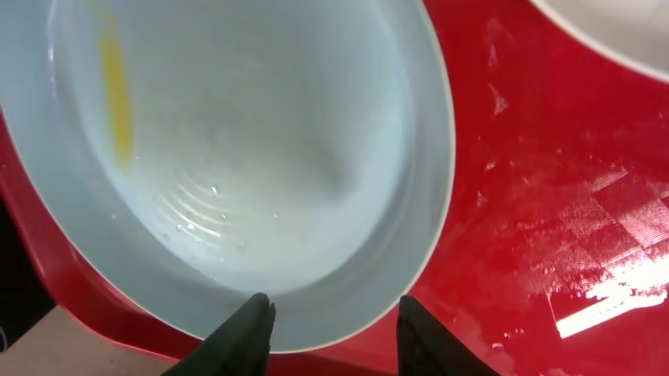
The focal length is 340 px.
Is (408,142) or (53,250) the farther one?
(53,250)

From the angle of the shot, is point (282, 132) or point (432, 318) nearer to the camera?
point (432, 318)

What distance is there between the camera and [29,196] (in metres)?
0.18

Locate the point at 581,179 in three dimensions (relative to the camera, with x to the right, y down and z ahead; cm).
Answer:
(7.9, -0.2, 10.6)

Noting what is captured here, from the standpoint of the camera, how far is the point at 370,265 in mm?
140

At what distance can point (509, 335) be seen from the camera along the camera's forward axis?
134mm

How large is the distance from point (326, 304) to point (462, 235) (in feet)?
0.22

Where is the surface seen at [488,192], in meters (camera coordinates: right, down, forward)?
(0.054, 0.002, 0.117)

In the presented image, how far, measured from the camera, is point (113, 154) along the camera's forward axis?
0.538ft

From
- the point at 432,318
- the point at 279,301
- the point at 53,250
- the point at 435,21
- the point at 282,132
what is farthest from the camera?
the point at 53,250

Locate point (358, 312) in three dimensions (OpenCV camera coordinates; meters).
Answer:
(0.011, 0.054, 0.145)

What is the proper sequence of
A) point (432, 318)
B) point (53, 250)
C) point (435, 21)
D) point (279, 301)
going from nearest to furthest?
point (432, 318), point (435, 21), point (279, 301), point (53, 250)

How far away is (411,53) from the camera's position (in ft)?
0.35

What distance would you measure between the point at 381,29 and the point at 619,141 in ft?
0.26

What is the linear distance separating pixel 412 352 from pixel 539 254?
7.1 cm

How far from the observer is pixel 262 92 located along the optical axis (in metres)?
0.13

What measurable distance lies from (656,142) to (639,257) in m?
0.04

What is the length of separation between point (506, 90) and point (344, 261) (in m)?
0.09

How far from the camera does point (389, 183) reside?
12.6cm

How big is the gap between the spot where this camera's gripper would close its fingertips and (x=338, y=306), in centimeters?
5.9

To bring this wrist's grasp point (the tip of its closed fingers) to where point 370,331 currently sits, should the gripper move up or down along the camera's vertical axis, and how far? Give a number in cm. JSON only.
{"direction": "down", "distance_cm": 3.2}

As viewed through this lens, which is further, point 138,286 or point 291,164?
point 138,286

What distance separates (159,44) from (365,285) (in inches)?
5.09

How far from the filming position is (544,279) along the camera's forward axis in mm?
122

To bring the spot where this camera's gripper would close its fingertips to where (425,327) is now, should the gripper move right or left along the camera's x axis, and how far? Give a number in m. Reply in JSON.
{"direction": "right", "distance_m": 0.020}

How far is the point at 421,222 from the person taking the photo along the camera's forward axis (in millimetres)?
124

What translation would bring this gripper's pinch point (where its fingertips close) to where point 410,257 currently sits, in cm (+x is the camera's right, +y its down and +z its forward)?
(3.0, -0.8, 3.4)
